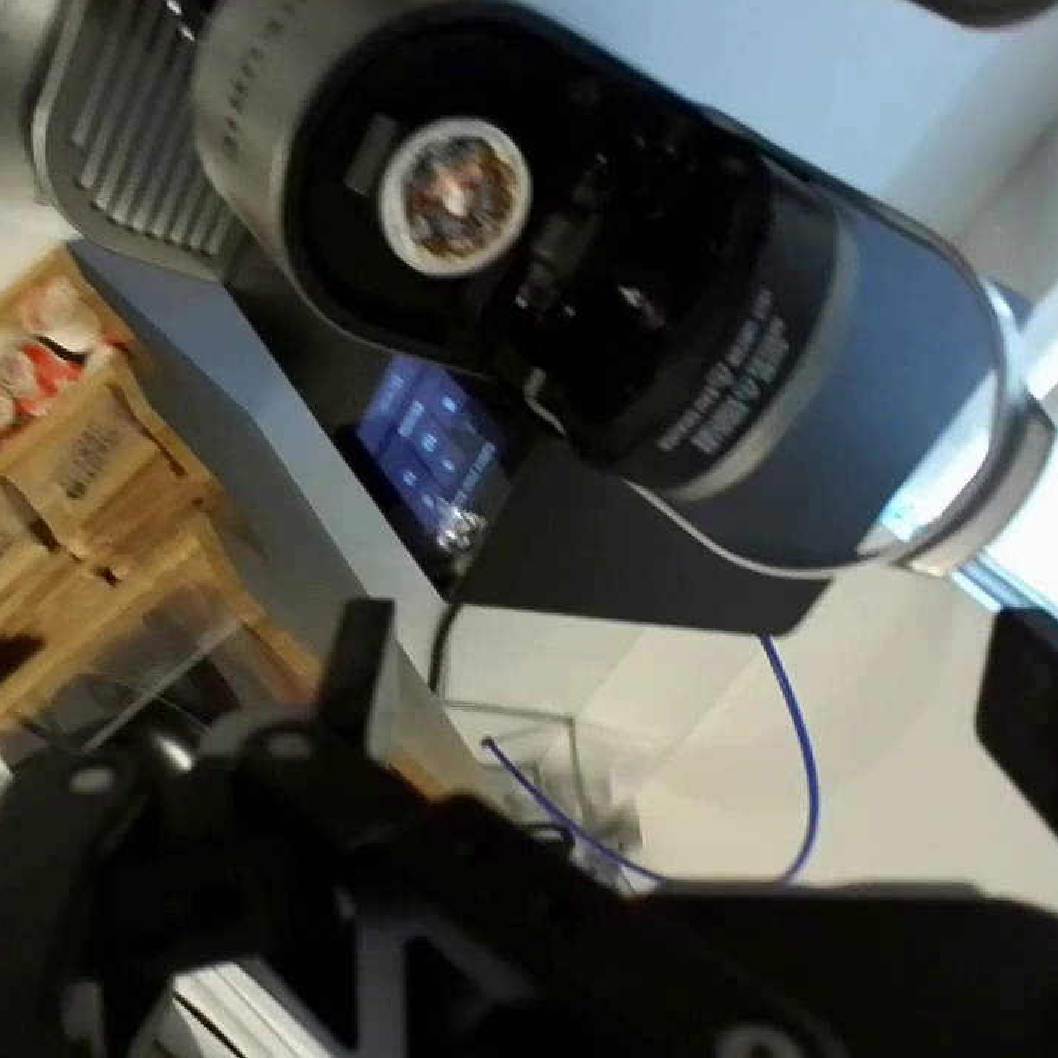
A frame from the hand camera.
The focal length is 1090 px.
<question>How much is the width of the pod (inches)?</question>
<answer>2.0 in</answer>
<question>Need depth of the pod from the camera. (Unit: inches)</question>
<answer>13.6 in</answer>
